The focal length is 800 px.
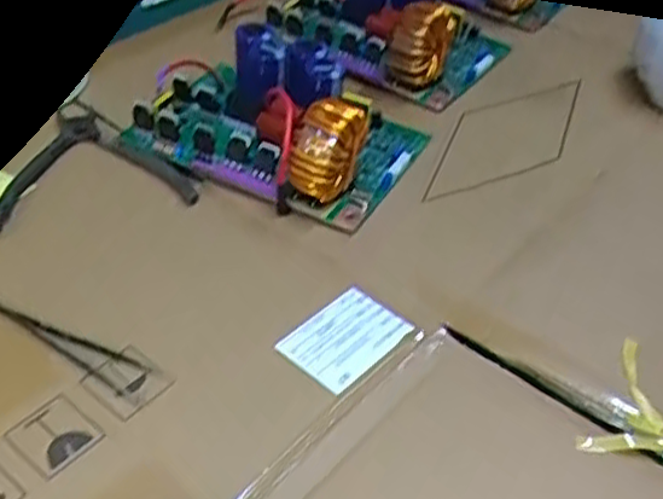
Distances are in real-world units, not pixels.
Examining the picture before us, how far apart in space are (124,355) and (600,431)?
0.260m

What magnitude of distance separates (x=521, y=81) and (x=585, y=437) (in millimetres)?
353

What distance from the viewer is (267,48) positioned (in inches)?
23.60

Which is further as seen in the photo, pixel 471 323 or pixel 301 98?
pixel 301 98

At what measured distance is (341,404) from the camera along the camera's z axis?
431mm

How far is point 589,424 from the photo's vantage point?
16.69 inches

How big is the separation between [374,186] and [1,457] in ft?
0.949

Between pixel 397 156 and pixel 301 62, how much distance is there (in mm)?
103

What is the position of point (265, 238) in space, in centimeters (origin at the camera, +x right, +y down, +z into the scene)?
(-4.4, -0.7, 52.9)

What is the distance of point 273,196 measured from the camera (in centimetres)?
54.6

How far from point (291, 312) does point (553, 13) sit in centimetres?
42.3

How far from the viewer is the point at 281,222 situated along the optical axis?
0.538m

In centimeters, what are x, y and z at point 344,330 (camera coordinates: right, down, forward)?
(0.8, 4.7, 46.8)

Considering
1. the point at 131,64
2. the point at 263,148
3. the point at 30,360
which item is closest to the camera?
the point at 30,360

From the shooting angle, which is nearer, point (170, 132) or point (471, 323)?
point (471, 323)

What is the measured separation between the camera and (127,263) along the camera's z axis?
517mm

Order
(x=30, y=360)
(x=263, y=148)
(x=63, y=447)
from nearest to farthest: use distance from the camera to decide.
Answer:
(x=63, y=447) → (x=30, y=360) → (x=263, y=148)

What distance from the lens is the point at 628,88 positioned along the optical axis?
62.0cm

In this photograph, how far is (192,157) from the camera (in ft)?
1.863

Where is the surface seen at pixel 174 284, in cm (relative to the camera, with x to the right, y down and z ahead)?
(-9.9, 2.2, 50.7)

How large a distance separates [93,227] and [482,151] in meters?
0.363

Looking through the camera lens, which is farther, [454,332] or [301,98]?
[301,98]

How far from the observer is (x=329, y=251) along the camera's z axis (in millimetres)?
518
